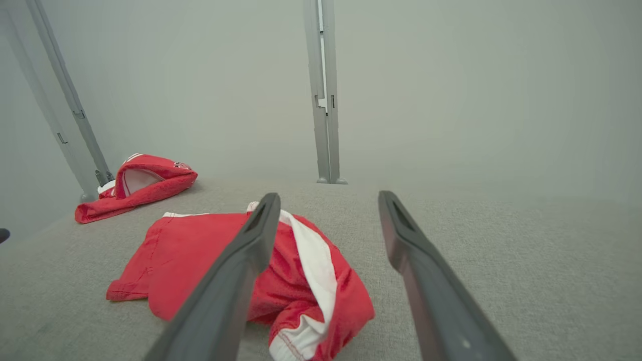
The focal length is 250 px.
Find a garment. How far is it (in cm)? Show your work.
Location: (152, 177)
Endpoints: (124, 162), (139, 205)
Apparent span = sqrt((139 - 124)^2 + (205 - 162)^2) = 46 px
True span ≈ 8.2 cm
Depth = focal length * true span / apparent span = 250 * 8.2 / 46 = 44.6 cm
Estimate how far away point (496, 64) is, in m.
0.577
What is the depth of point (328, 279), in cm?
16.9
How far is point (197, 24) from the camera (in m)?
0.722
